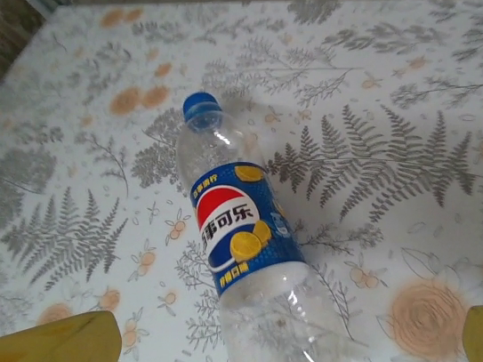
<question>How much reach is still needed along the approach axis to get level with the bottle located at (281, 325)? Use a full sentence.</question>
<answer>The gripper's remaining advance to be level with the bottle located at (281, 325) is 0.100 metres.</answer>
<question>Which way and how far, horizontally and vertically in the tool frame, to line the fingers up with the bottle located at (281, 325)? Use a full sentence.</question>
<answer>In the gripper's frame, pointing the fingers straight at the bottle located at (281, 325) calls for a shift of 0.004 metres to the left and 0.104 metres down.</answer>
